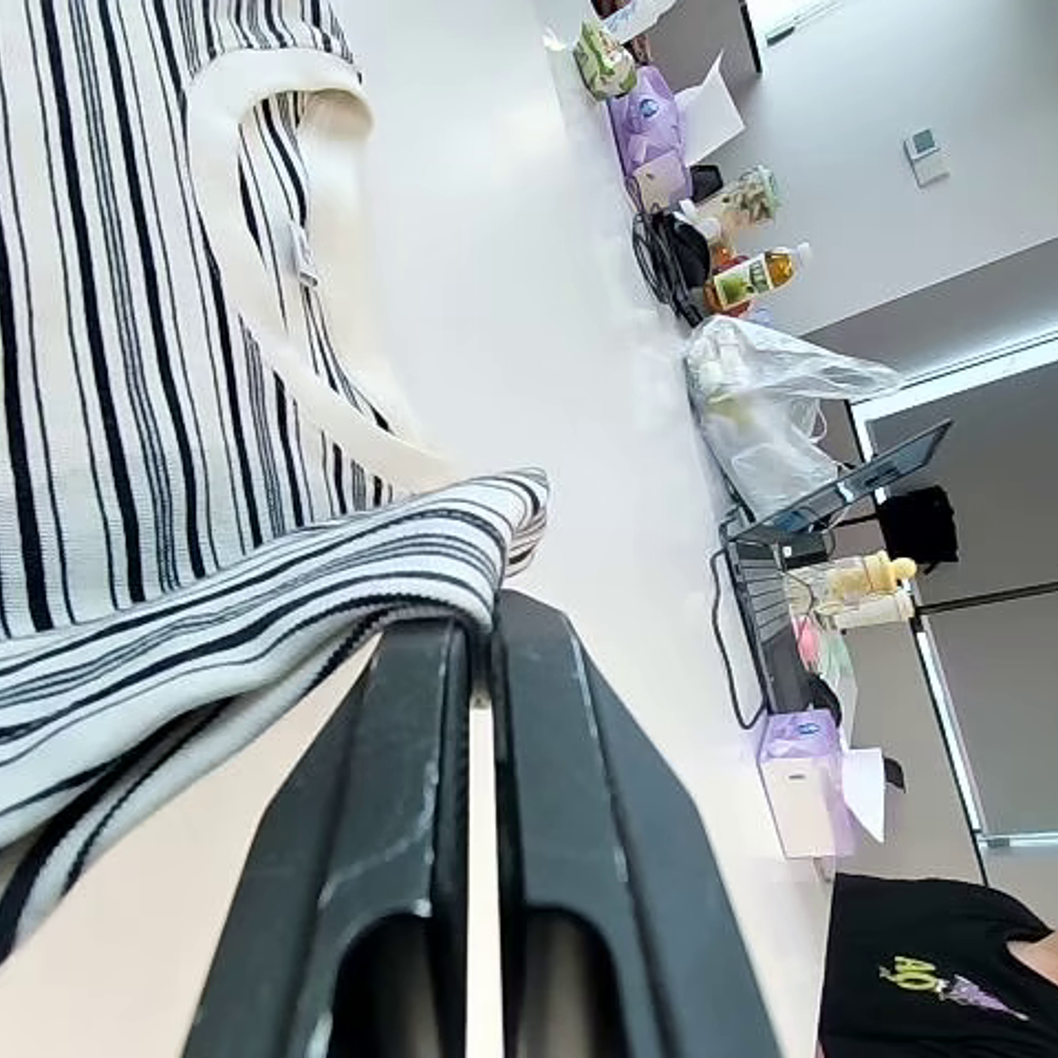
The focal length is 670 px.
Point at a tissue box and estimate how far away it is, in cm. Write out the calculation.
Location: (803, 750)
Endpoints: (794, 714), (815, 856)
Apparent span = sqrt((815 - 794)^2 + (856 - 714)^2) = 144 px
True span: about 12.9 cm
Depth = focal length * true span / apparent span = 670 * 12.9 / 144 = 60.0 cm
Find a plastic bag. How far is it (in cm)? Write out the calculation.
Location: (759, 384)
Endpoints: (749, 502), (801, 341)
Apparent span = sqrt((801 - 749)^2 + (502 - 341)^2) = 169 px
True span: about 18.9 cm
Depth = focal length * true span / apparent span = 670 * 18.9 / 169 = 74.9 cm
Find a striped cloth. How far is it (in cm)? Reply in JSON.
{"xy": [102, 505], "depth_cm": 14.5}
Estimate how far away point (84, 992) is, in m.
0.123
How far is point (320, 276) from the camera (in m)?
0.222
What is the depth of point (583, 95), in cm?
66.8
